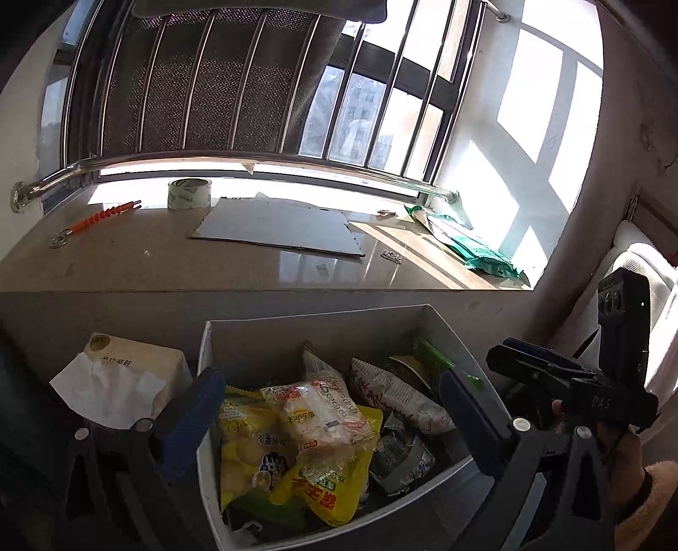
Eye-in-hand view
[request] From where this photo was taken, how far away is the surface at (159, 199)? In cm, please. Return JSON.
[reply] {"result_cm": 45.2}
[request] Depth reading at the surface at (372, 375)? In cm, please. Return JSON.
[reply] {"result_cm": 29.1}
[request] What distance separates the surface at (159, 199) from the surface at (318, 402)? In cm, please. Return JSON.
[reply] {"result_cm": 53.3}
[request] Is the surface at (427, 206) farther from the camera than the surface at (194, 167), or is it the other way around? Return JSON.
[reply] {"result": "surface at (427, 206)"}
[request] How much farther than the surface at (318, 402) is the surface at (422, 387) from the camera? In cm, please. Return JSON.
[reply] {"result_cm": 8.7}
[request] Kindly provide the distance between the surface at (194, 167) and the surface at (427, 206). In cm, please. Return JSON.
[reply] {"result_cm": 84.2}
